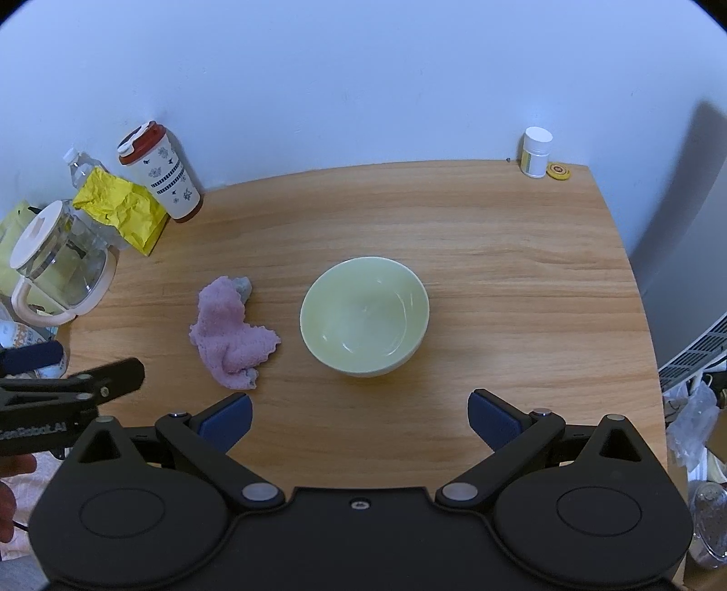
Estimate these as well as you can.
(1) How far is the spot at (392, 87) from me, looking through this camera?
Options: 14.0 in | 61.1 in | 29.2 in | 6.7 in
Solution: 14.0 in
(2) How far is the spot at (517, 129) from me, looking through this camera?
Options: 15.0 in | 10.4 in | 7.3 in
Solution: 15.0 in
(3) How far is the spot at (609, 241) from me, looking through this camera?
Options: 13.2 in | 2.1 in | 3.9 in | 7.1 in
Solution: 13.2 in
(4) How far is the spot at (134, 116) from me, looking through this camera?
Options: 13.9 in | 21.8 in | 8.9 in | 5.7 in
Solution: 13.9 in
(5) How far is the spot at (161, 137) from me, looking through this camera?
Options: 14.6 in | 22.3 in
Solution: 14.6 in
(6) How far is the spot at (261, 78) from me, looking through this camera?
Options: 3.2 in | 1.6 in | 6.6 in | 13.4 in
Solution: 13.4 in
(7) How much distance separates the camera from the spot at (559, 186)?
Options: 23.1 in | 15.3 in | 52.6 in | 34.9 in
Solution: 15.3 in
